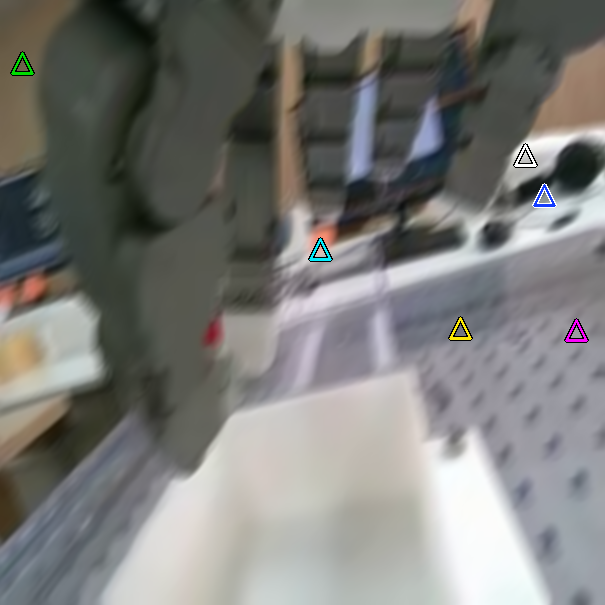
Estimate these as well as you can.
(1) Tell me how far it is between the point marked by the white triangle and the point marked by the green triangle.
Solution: Around 333.6 cm.
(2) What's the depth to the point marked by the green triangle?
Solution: Around 270.9 cm.
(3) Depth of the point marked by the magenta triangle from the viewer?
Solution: Around 27.5 cm.
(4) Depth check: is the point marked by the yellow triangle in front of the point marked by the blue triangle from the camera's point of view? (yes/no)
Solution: Yes.
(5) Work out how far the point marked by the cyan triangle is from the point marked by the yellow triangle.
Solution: Around 81.1 cm.
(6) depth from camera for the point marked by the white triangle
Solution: Around 105.2 cm.
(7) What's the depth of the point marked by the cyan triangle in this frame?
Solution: Around 113.1 cm.
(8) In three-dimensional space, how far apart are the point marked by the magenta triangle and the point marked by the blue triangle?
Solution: Around 89.6 cm.
